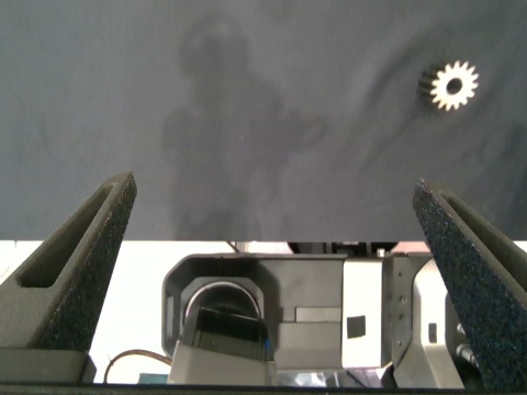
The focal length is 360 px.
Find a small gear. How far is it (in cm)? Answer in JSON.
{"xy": [448, 83], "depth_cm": 32.4}
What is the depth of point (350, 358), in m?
0.488
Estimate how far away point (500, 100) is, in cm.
34.5
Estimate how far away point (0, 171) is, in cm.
35.1
